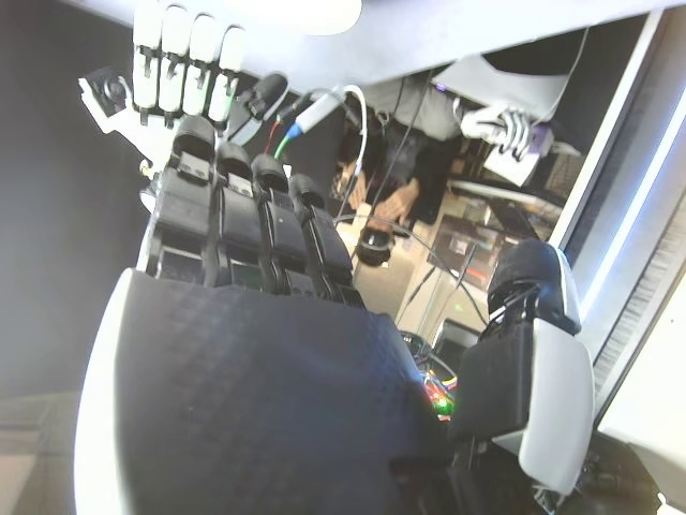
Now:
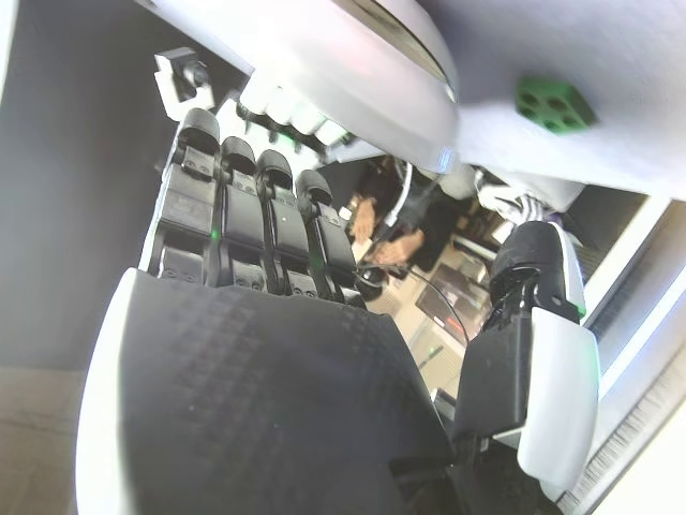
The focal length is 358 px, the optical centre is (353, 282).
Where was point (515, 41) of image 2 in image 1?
out of view
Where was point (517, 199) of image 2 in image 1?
[499, 117]
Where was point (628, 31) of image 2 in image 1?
out of view
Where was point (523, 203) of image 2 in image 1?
[506, 121]
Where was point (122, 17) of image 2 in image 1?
[55, 22]
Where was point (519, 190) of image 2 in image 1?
[499, 107]
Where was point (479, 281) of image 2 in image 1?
[486, 223]
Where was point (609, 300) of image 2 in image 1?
[599, 178]
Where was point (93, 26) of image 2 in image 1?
[29, 37]
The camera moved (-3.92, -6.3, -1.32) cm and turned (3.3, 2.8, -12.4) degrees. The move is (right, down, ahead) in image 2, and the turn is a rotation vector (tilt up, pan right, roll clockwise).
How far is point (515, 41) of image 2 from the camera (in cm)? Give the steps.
In image 1: out of view, so can't triangulate
Depth ≈ 20.4 cm
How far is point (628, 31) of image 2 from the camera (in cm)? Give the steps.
In image 1: out of view, so can't triangulate
Depth ≈ 15.4 cm
